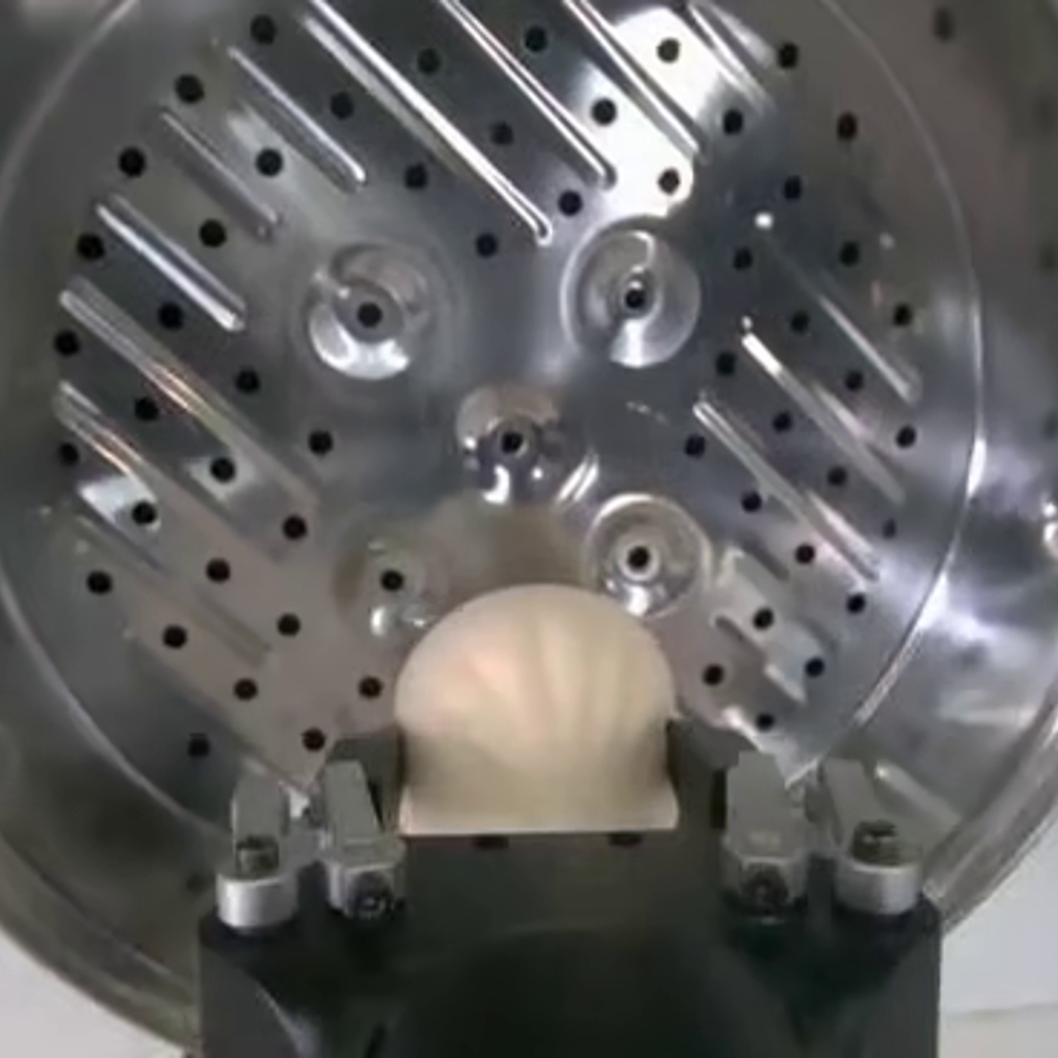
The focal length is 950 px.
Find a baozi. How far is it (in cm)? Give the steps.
Location: (539, 700)
Edge pixels: (395, 712), (673, 706)
Apparent size = √((673 - 395)² + (712 - 706)²) = 278 px
True size ≈ 7.0 cm
Depth = focal length × true size / apparent size = 950 × 7.0 / 278 = 23.9 cm
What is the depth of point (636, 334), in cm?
26.5
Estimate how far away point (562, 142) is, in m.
0.25
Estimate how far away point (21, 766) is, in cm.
23.2
